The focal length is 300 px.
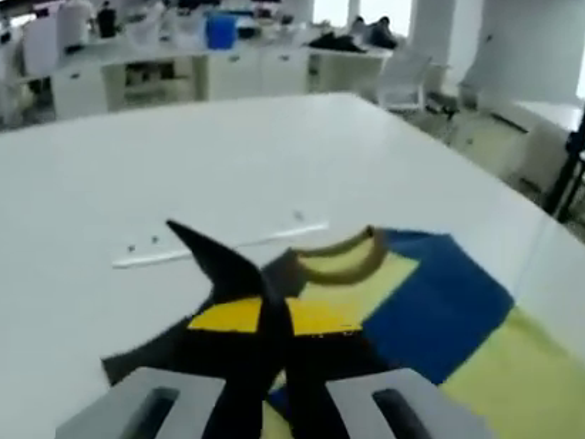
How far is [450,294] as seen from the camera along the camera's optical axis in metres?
0.312

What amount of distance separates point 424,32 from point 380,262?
442.9cm

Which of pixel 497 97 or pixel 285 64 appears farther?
pixel 497 97

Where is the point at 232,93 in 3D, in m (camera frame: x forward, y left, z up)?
(2.039, 0.433, 0.912)

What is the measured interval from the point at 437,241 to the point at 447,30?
4.089 meters

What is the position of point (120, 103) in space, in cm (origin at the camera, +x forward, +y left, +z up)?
(232.5, 159.8, 103.0)

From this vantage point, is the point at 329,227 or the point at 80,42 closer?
the point at 329,227

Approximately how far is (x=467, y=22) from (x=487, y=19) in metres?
0.659

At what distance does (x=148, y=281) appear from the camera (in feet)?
0.996

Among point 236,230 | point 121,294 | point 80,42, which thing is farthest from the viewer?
point 80,42

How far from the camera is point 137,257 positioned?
0.328 meters

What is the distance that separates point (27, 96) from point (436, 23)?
5.144 meters

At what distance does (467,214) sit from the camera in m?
0.454

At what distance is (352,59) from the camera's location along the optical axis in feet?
8.650

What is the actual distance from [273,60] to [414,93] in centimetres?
121.4

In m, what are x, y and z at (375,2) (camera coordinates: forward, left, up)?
(4.343, -1.611, 3.871)

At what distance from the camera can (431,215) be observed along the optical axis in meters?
0.446

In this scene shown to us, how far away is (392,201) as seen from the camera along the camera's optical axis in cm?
46.9

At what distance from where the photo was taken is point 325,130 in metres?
0.690

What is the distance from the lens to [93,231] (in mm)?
348

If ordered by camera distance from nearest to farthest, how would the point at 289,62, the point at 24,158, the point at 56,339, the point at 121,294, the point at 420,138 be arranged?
the point at 56,339
the point at 121,294
the point at 24,158
the point at 420,138
the point at 289,62

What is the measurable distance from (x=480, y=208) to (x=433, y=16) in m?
4.169

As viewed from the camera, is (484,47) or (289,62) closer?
(289,62)
